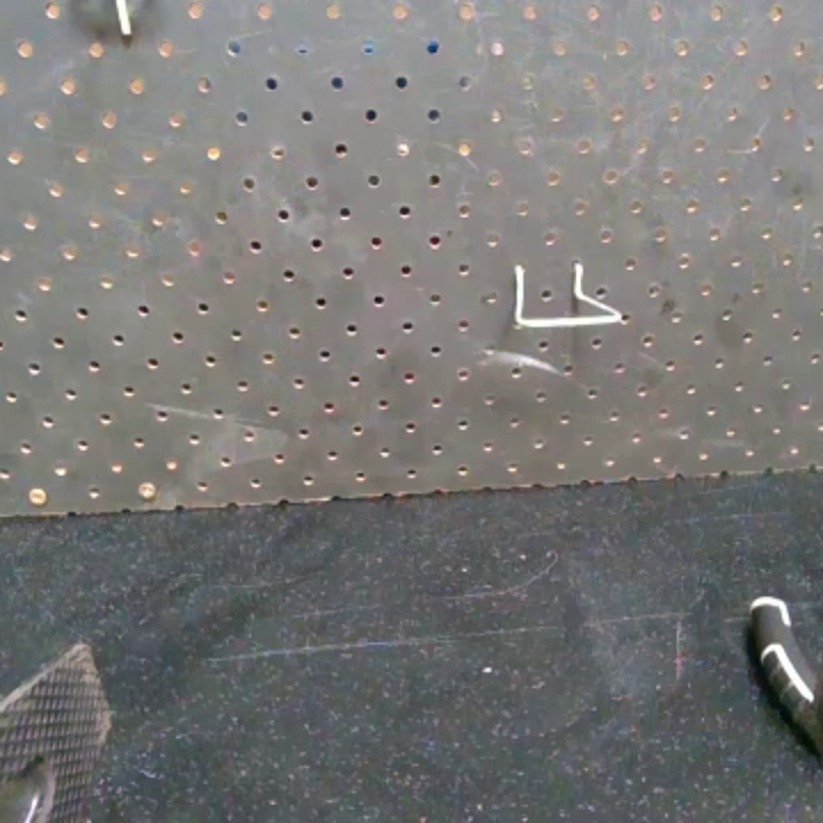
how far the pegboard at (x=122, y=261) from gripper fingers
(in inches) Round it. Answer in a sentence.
It measures 11 inches.
